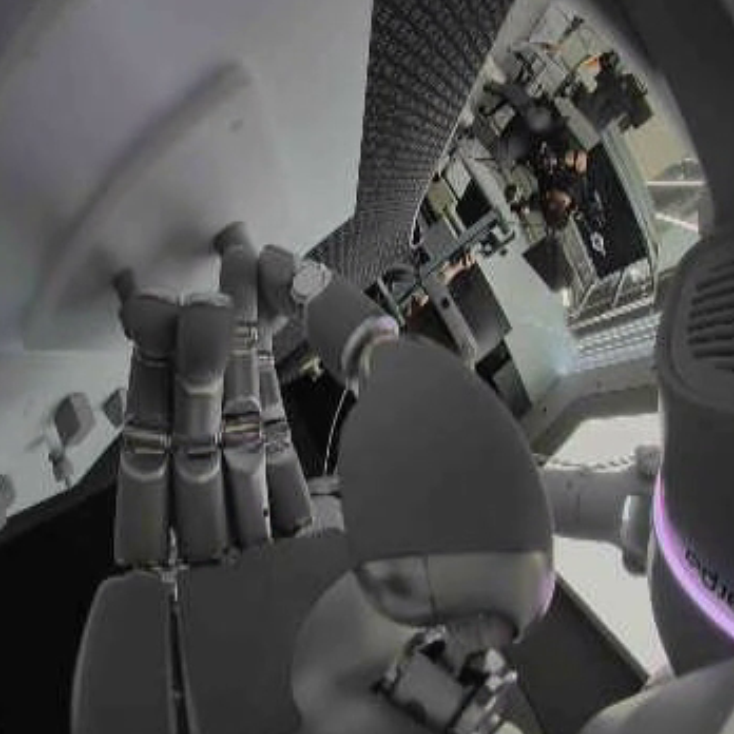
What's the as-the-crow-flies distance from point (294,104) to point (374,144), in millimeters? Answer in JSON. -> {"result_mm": 86}
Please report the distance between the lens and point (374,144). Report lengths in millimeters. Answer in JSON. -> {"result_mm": 158}
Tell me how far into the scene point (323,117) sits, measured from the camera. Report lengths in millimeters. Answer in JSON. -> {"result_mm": 103}
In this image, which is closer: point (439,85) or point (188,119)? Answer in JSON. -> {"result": "point (188,119)"}
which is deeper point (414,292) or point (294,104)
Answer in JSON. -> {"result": "point (414,292)"}
